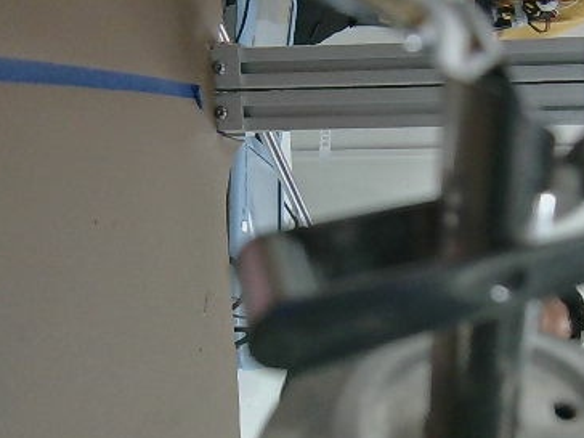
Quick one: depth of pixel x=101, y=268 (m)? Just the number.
0.412
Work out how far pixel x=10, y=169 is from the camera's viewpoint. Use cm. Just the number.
33.3
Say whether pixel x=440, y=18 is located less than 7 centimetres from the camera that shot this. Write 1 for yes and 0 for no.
0
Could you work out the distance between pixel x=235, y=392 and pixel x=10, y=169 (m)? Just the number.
0.361
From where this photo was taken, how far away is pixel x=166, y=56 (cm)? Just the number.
50.0
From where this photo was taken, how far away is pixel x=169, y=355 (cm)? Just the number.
50.2
